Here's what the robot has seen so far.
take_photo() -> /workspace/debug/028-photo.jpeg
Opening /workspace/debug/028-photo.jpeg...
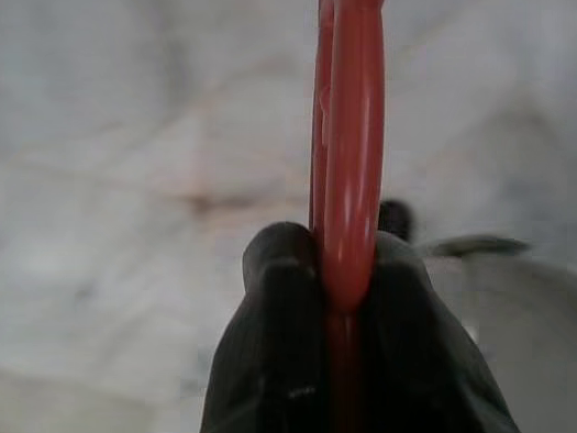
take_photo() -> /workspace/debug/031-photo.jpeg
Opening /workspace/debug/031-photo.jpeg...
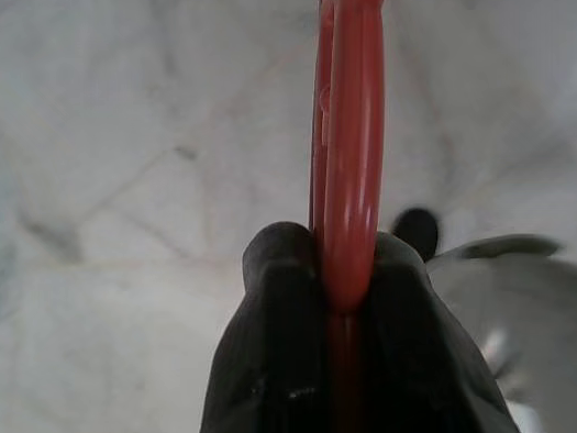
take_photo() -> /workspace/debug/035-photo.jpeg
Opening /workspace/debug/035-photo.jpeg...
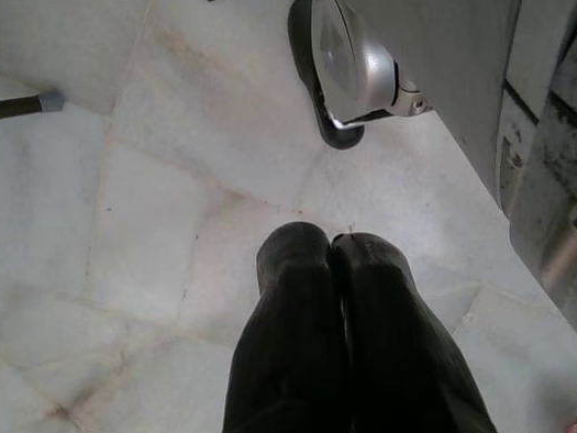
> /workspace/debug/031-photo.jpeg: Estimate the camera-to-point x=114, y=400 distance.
roughly 71.4 cm
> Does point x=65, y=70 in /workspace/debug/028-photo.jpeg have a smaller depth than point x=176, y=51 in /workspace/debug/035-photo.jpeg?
no
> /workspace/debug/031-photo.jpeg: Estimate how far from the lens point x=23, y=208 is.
roughly 69.8 cm
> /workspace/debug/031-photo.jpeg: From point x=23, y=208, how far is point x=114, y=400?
roughly 33.7 cm
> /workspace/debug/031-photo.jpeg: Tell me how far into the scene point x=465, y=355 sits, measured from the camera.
roughly 6.1 cm
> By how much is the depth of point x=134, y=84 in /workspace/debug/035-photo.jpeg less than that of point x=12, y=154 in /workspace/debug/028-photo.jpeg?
18.4 cm
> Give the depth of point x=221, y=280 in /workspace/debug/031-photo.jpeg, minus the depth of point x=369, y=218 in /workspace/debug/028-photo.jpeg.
60.0 cm
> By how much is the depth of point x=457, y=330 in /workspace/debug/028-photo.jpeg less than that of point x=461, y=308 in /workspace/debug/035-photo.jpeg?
62.8 cm
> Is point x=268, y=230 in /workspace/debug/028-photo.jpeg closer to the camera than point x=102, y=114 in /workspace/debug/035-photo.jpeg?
yes
